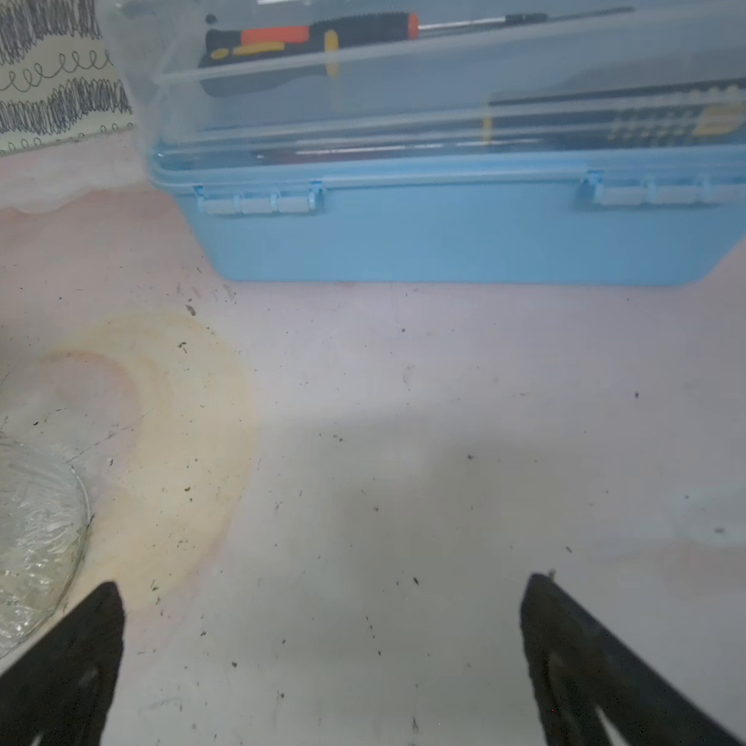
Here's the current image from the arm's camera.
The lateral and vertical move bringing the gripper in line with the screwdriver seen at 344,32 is 10 millimeters to the right and 125 millimeters up.
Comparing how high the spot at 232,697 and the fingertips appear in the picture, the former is lower.
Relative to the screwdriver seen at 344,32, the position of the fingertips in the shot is lower.
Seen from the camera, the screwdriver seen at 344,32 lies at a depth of 171 millimeters.
